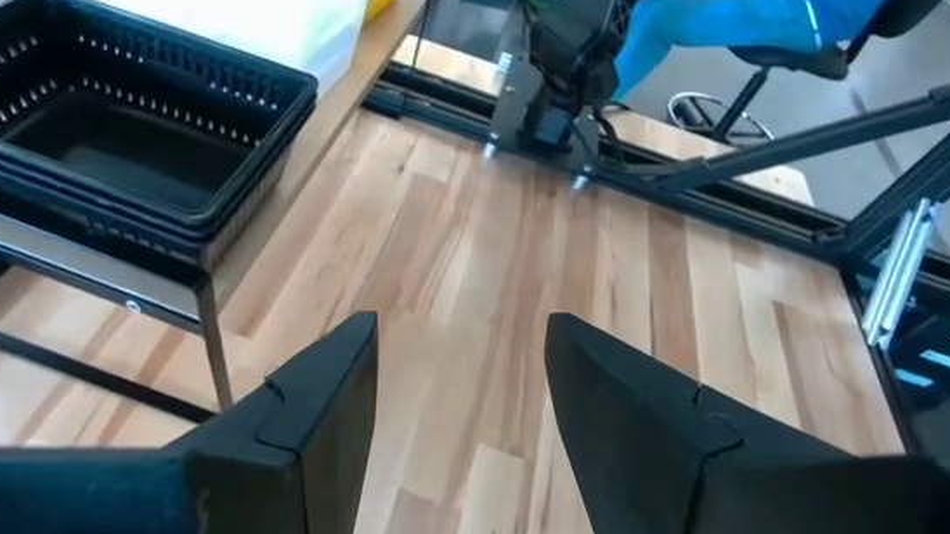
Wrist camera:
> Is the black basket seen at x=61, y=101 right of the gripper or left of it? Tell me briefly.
In this image, the black basket seen at x=61, y=101 sits on the gripper's left.
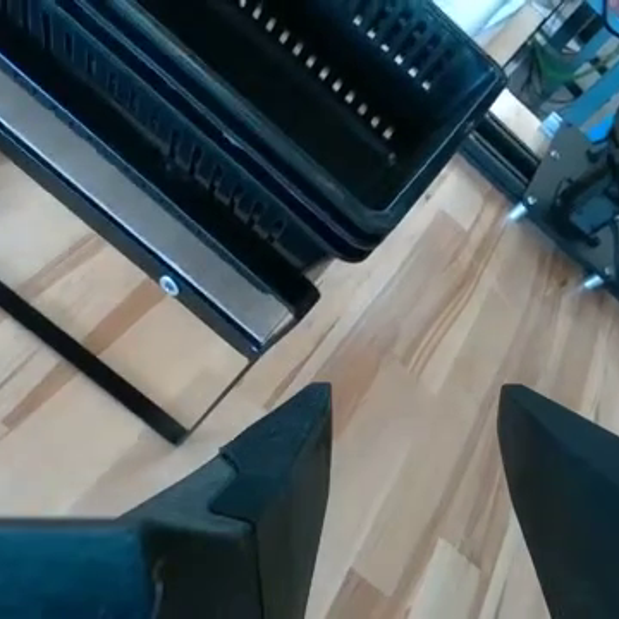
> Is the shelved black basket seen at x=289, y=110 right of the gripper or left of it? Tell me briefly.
In this image, the shelved black basket seen at x=289, y=110 sits on the gripper's left.
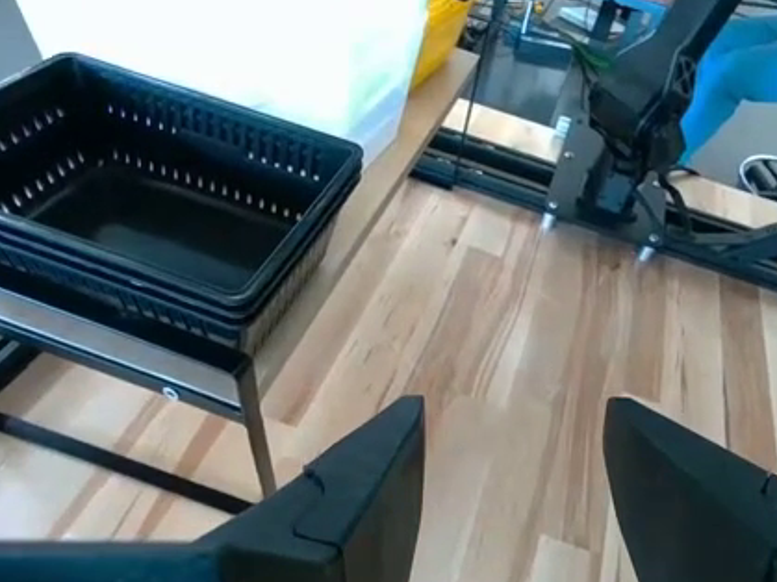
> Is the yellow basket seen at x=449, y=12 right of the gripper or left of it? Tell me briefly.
In this image, the yellow basket seen at x=449, y=12 sits on the gripper's left.
